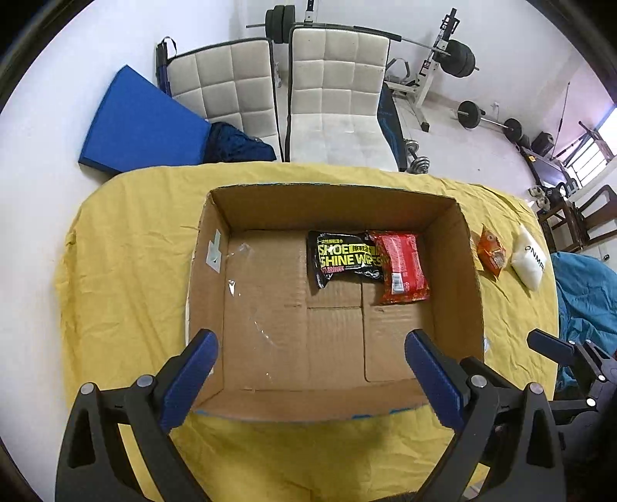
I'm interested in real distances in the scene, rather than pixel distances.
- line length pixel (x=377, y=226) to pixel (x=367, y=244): 1.3 in.
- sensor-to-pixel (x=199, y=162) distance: 26.9 in.
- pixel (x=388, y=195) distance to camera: 11.1 in.
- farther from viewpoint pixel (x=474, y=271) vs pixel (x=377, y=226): Pixel (x=377, y=226).
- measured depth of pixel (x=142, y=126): 17.1 in.
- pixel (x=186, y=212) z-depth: 14.4 in.
